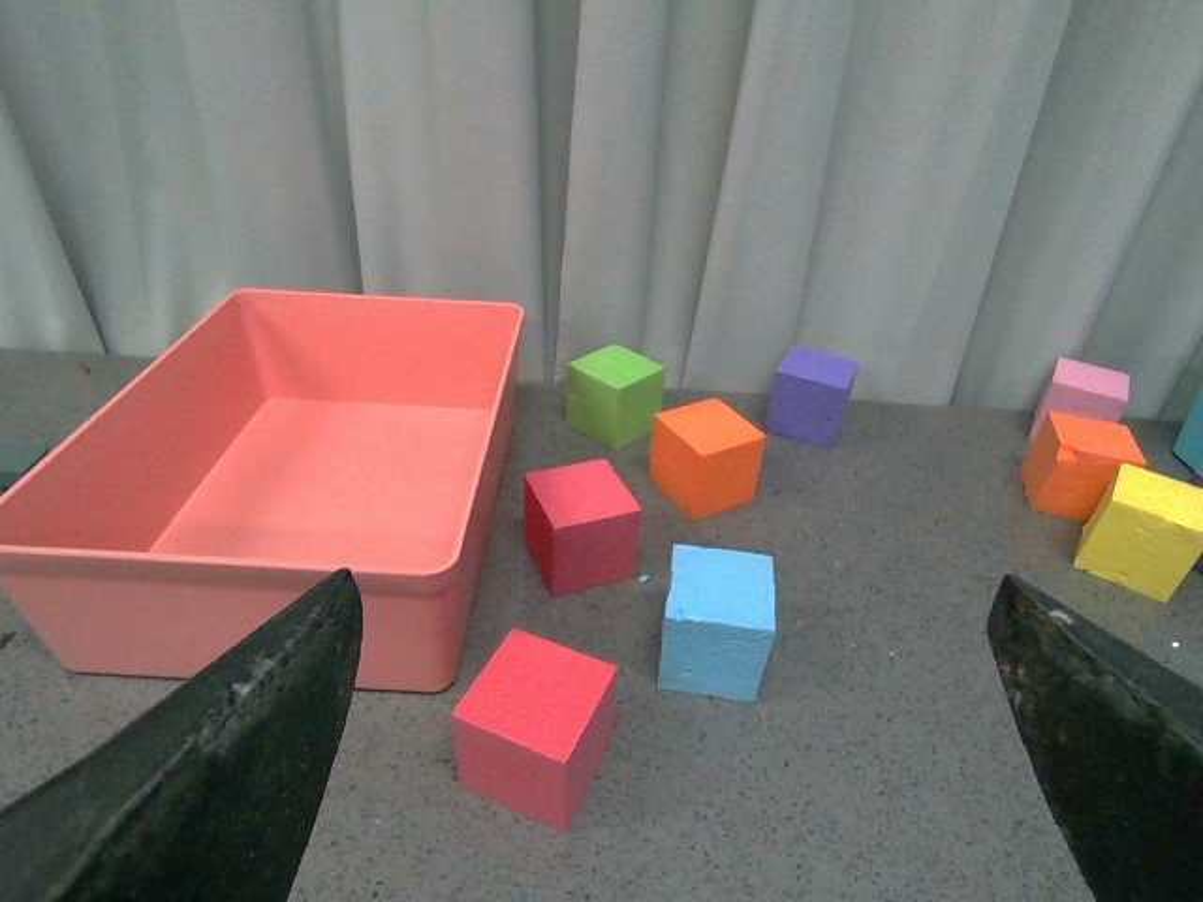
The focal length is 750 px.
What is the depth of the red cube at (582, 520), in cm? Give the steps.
Actual size ~ 8.3 cm
Endpoints: (571, 464), (595, 586)
Size in pixels = sqrt((595 - 571)**2 + (586 - 464)**2) = 124 px
Distance from the camera = focal length * actual size / size in pixels = 750 * 8.3 / 124 = 50.2 cm
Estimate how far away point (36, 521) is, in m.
0.403
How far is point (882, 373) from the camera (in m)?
0.732
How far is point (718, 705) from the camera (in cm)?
42.9
